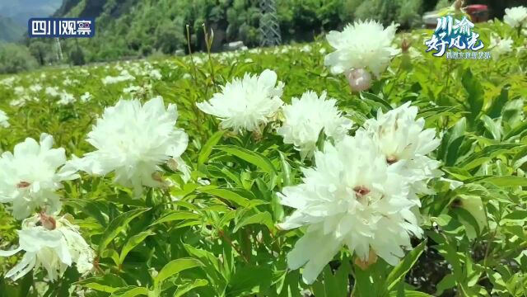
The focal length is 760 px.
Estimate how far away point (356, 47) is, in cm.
114.7
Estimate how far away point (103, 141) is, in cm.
82.1
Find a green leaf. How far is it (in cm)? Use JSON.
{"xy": [486, 155], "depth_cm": 87.1}
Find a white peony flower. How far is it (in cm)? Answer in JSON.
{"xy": [349, 207], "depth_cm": 67.5}
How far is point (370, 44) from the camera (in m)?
1.137
